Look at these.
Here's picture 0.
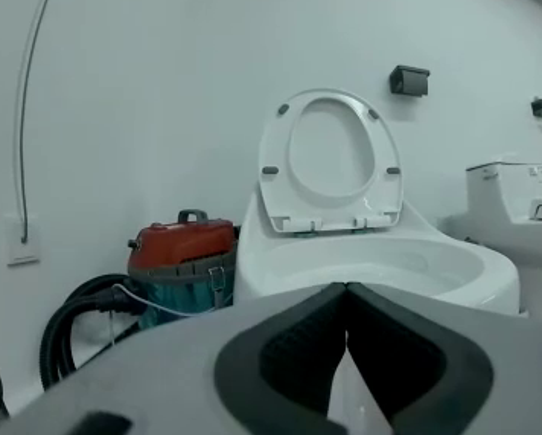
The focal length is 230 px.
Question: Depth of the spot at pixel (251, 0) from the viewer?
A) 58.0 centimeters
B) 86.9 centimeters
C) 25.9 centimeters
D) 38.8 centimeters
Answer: B

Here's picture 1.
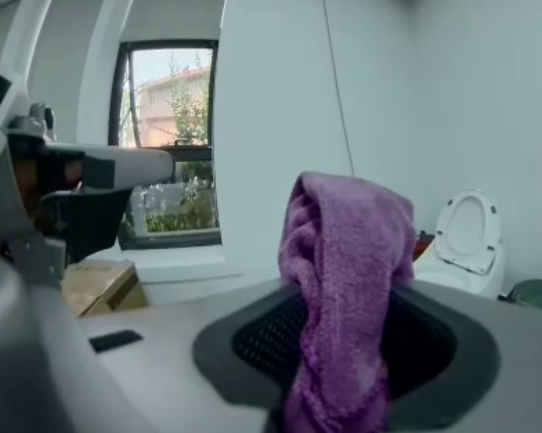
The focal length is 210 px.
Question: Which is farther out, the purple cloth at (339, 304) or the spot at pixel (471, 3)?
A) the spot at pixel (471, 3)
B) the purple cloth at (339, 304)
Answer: A

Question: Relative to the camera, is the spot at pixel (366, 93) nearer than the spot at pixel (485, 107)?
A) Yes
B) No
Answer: B

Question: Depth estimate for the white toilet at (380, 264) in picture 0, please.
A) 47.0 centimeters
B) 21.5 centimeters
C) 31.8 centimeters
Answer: A

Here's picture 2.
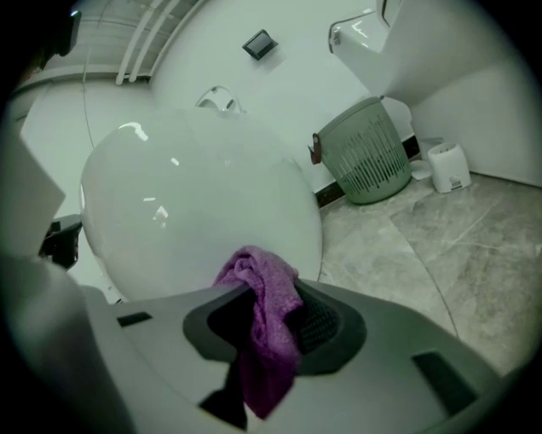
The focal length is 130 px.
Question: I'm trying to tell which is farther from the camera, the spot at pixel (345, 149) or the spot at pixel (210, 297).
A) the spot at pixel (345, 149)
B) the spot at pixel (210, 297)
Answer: A

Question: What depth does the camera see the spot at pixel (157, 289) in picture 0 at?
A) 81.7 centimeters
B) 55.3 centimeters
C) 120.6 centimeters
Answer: B

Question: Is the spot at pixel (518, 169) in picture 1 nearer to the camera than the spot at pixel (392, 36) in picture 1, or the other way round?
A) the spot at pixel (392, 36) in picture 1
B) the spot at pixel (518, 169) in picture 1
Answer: B

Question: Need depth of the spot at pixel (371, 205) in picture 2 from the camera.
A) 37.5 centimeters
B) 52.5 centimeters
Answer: A

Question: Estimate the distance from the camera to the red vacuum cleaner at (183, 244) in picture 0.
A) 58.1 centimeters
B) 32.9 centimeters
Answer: A

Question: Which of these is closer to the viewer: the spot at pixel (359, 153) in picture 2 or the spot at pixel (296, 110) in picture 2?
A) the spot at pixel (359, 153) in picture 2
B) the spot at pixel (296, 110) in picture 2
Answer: A

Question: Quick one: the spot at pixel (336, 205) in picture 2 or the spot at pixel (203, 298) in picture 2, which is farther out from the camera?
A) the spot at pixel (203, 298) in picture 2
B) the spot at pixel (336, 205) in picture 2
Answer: B

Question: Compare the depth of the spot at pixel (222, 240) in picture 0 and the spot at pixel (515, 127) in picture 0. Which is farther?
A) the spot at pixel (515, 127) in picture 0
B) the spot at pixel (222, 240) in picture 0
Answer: A

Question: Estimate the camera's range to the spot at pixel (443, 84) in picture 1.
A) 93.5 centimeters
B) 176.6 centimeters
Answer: A

